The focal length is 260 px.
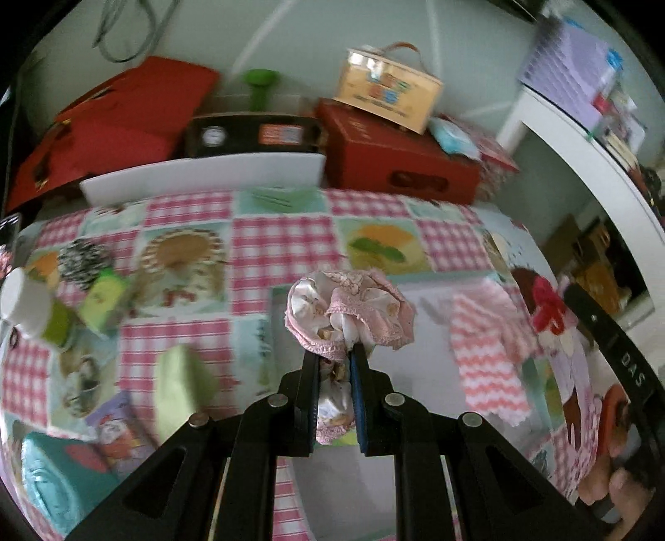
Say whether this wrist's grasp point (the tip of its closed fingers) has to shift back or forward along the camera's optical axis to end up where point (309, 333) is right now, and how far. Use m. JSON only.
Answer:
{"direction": "back", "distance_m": 0.019}

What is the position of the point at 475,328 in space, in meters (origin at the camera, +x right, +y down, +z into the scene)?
(0.151, 0.045, 0.236)

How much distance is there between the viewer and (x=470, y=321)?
0.805 ft

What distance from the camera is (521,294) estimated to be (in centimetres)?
32.8

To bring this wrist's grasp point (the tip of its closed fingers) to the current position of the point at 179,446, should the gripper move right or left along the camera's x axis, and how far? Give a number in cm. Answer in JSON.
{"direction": "left", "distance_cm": 4.3}

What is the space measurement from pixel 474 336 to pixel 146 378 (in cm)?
31.7

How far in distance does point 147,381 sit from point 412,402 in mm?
221

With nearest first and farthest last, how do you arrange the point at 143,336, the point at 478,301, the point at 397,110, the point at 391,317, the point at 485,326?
the point at 391,317 < the point at 143,336 < the point at 485,326 < the point at 478,301 < the point at 397,110

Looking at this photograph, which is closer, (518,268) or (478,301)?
(478,301)

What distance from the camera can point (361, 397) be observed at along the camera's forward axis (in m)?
0.08

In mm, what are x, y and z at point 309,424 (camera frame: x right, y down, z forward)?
(-7, 43, 72)

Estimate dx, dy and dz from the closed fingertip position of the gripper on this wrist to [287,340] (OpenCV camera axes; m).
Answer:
(-0.039, 0.013, 0.090)

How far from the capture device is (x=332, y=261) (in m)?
0.28

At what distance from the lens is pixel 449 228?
35.9cm

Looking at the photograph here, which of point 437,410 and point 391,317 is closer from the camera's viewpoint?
point 391,317

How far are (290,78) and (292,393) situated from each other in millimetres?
626

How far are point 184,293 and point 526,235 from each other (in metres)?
0.62

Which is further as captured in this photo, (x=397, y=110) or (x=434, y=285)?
(x=397, y=110)

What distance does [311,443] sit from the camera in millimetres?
67

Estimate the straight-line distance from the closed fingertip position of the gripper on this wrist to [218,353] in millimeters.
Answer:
127

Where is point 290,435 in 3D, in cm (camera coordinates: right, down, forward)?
(-1.3, 4.7, 7.0)

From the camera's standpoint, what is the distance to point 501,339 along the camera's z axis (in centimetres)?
20.0

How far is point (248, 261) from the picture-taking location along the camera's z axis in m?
0.26

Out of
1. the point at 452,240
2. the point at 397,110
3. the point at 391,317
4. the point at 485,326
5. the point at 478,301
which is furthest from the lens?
the point at 397,110

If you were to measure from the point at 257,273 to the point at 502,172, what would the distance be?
666mm

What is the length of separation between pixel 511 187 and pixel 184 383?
119.0cm

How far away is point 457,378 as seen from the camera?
233 millimetres
